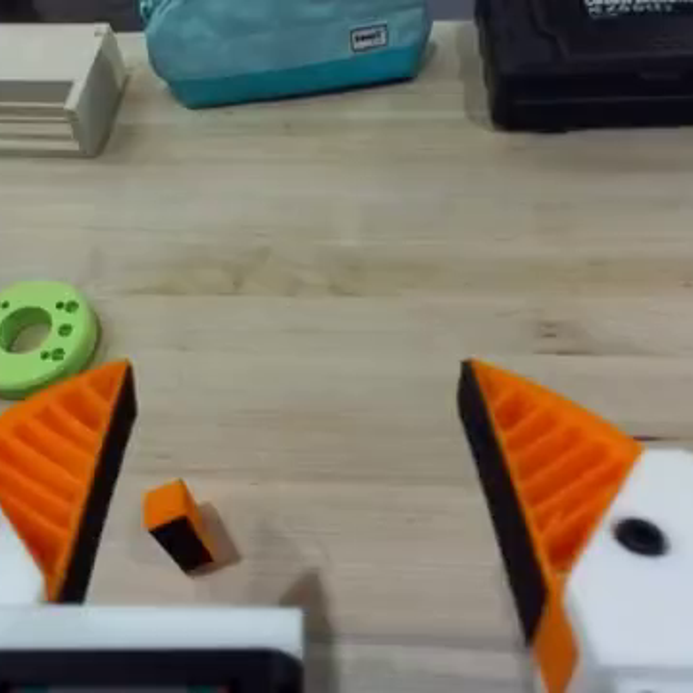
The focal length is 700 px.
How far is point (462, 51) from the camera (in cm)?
63.1
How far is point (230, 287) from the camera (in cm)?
50.9
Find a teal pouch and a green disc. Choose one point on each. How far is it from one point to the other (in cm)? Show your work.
Teal pouch: at (237, 51), depth ≈ 58.3 cm
Green disc: at (16, 366), depth ≈ 46.4 cm
Gap in the image plane ≈ 29.1 cm
Depth gap = 58.3 - 46.4 = 11.9 cm
Straight-line distance = √(gap in the image plane² + depth gap²) = √(29.1² + 11.9²) = 31.4 cm
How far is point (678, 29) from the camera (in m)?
0.524
